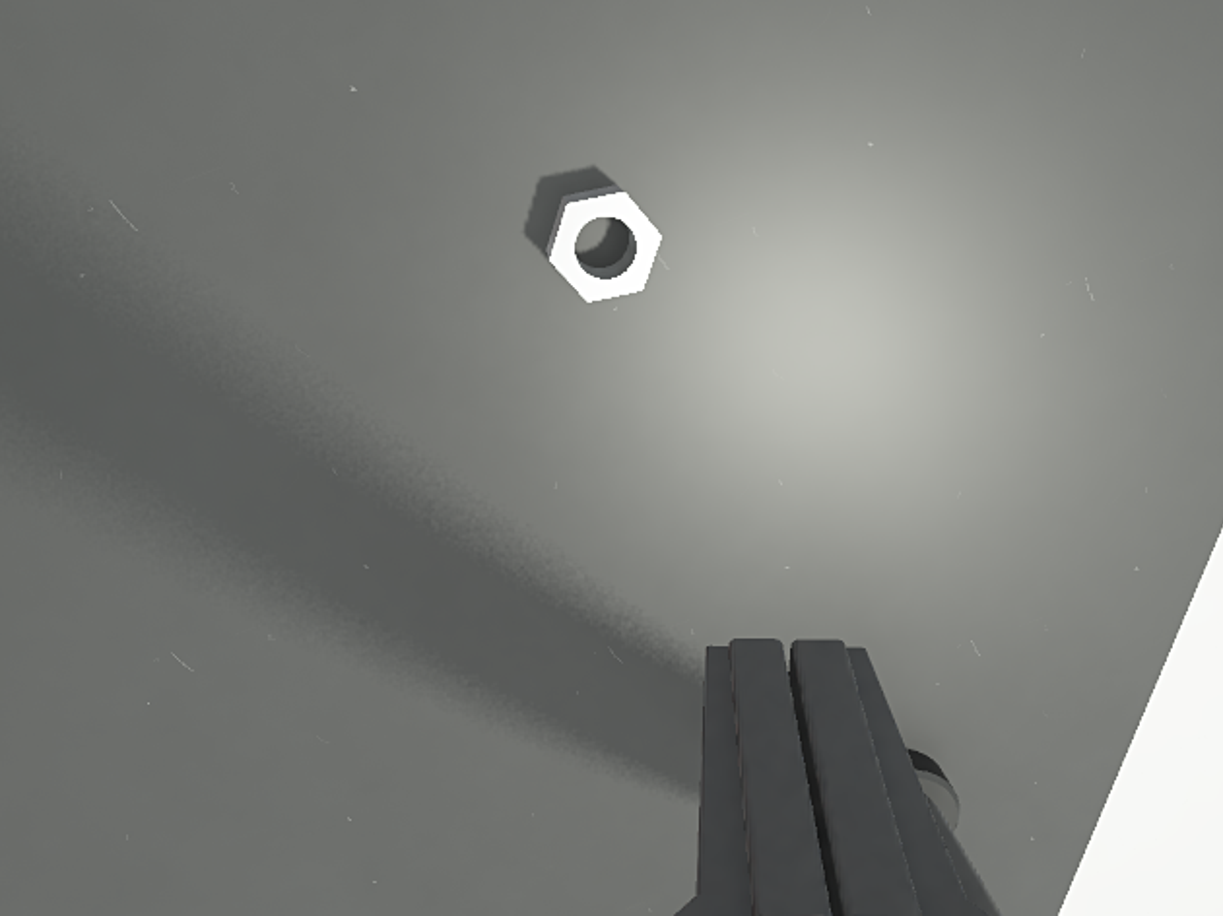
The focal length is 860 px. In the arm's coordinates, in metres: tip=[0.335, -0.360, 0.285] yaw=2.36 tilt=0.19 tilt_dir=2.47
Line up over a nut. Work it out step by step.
Nut: at (618, 272)
Spot straight below the gripper: (578, 248)
Offset right in the image: about 0.014 m
Offset up in the image: about -0.007 m
Image right, in the arm's axes = (cos(yaw), sin(yaw)) = (cos(2.36), sin(2.36)) = (-0.710, 0.704)
Image up, in the arm's axes = (-sin(yaw), cos(yaw)) = (-0.704, -0.710)
Move = offset right * image right + offset up * image up = 0.014 * (-0.710, 0.704) + (-0.007) * (-0.704, -0.710) = (-0.005, 0.015) m
Goal = tip + move = (0.335, -0.360) + (-0.005, 0.015) = (0.330, -0.345) m
Length of the move = sqrt((-0.005)^2 + 0.015^2) = 0.016 m
Lined up before moving (within 0.02 m)? 0.016 < 0.02, so yes
